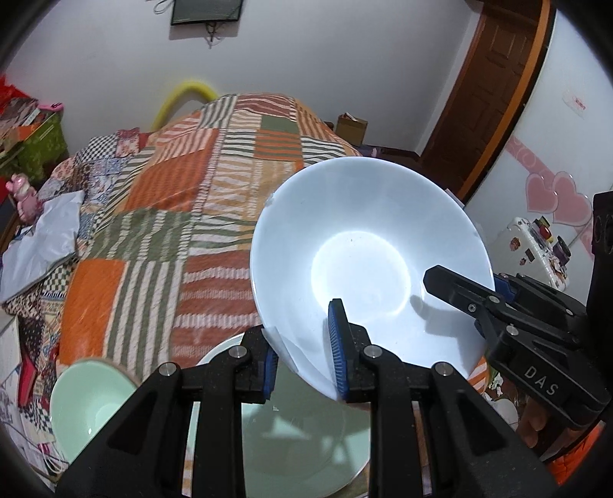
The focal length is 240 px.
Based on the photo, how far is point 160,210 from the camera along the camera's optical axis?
36.0 cm

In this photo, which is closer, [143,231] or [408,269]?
[408,269]

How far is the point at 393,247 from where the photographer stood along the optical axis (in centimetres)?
16.0

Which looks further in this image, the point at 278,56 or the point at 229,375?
the point at 278,56

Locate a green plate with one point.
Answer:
[307,441]

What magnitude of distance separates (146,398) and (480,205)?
1508mm

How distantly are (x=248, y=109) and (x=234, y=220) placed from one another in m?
0.410

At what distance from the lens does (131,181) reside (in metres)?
0.422

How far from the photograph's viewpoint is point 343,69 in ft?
4.217

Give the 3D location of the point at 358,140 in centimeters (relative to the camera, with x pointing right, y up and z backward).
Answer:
(34.9, 72.7, -145.9)

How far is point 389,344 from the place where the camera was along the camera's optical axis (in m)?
0.128

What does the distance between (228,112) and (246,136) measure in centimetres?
13.8

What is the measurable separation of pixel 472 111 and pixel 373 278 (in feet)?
7.165

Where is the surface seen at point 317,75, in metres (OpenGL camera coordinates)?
(0.070, 1.161, -1.280)

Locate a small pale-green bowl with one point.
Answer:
(88,402)

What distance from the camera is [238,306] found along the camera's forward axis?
0.882 feet

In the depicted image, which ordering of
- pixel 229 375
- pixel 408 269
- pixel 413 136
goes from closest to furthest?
pixel 229 375, pixel 408 269, pixel 413 136

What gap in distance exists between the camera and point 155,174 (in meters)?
0.408

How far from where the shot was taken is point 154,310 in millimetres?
244
